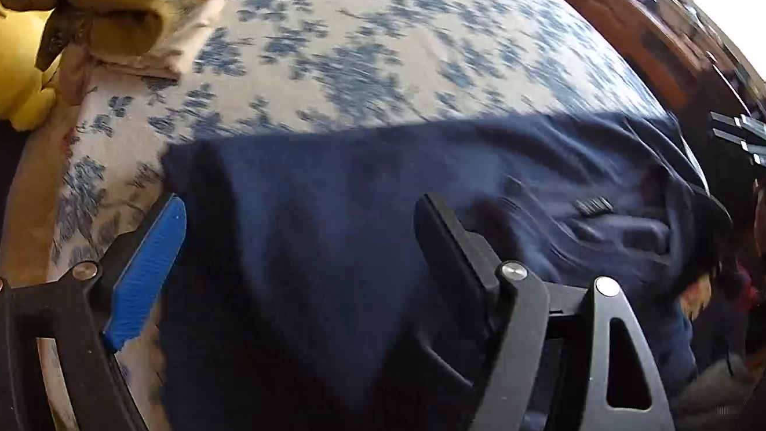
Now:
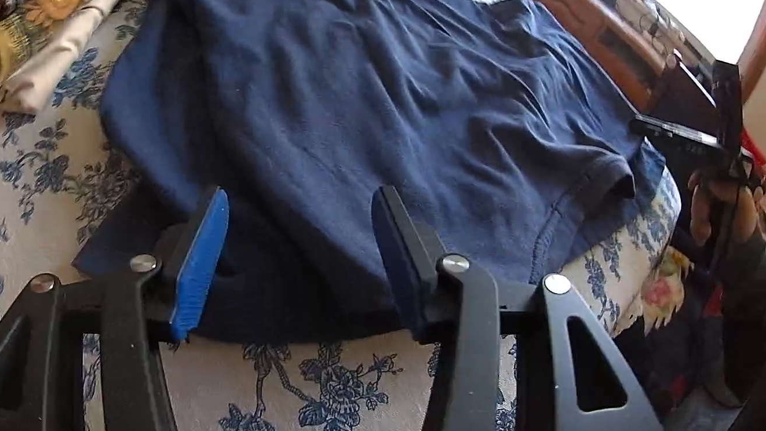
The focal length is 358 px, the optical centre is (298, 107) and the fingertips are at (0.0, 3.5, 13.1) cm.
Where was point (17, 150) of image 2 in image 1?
[166, 108]
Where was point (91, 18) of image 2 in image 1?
[220, 1]
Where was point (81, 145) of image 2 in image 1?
[229, 104]
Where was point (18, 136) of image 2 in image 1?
[164, 96]
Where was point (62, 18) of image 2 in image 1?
out of view
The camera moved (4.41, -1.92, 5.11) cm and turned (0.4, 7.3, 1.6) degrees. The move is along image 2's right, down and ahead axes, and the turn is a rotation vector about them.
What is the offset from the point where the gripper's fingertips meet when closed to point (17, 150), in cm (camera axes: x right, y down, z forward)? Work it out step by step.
Same point in image 1: (166, 108)
Lens distortion: too large to triangulate
Depth ≈ 14.9 cm
Right of the camera ≈ -15.3 cm
Down from the camera ≈ 2.3 cm
Offset = (right, down, depth) − fingertips = (-15.3, 2.3, 14.9) − (0.0, 3.5, 13.1) = (-15.3, -1.2, 1.8) cm
Between the fingers? no
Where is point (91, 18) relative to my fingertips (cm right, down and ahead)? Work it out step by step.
Same point in image 1: (220, 1)
Lens distortion: too large to triangulate
Depth ≈ 21.2 cm
Right of the camera ≈ -14.3 cm
Down from the camera ≈ -6.2 cm
Offset = (right, down, depth) − fingertips = (-14.3, -6.2, 21.2) − (0.0, 3.5, 13.1) = (-14.3, -9.7, 8.1) cm
Between the fingers? no
